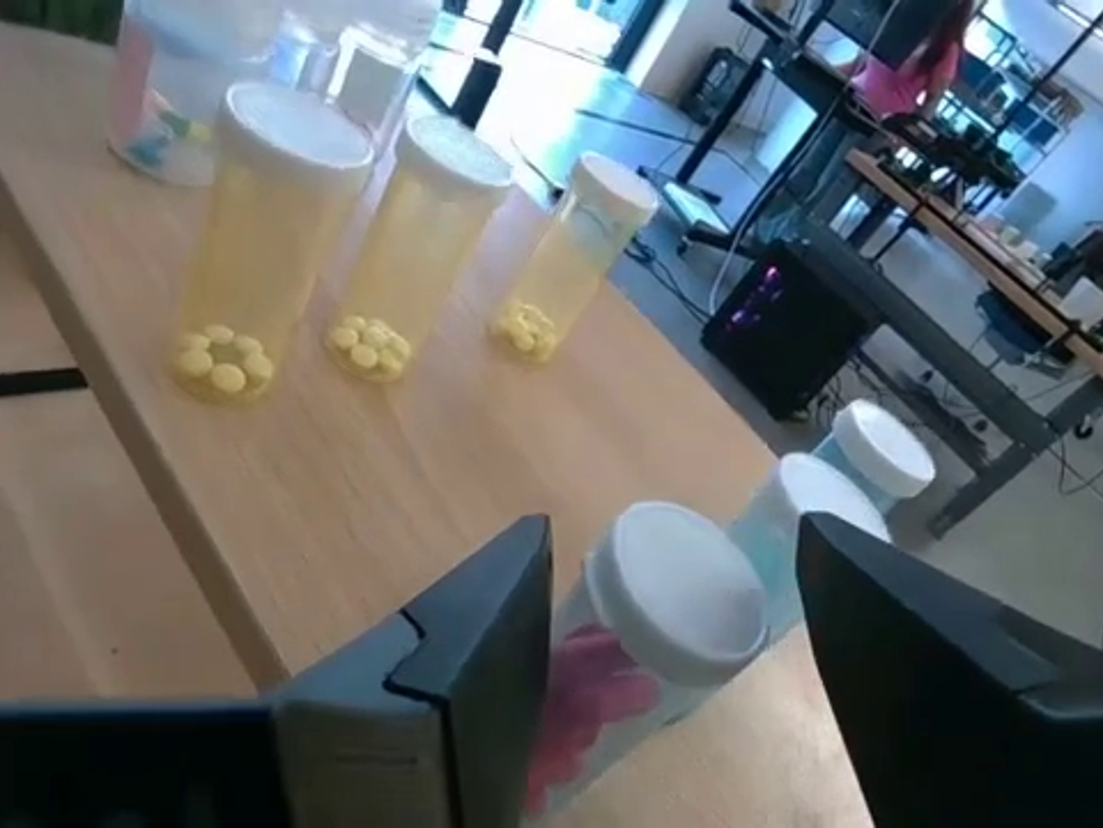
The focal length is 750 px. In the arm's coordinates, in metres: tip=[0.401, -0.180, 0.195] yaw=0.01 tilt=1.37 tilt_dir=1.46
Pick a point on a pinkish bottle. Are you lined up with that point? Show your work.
Pinkish bottle: at (651, 622)
Spot straight below the gripper: (690, 541)
Error right in the picture: about -0.006 m
Error up in the picture: about -0.017 m
Picture right, in the arm's axes = (cos(yaw), sin(yaw)) = (cos(0.01), sin(0.01)) = (1.000, 0.010)
Picture up, in the arm's axes = (-sin(yaw), cos(yaw)) = (-0.010, 1.000)
Move = error right * picture right + error up * picture up = -0.006 * (1.000, 0.010) + (-0.017) * (-0.010, 1.000) = (-0.006, -0.017) m
Goal = tip + move = (0.401, -0.180) + (-0.006, -0.017) = (0.395, -0.197) m
Distance to move = sqrt((-0.006)^2 + (-0.017)^2) = 0.018 m
Lined up (within 0.02 m)? 0.018 < 0.02, so yes
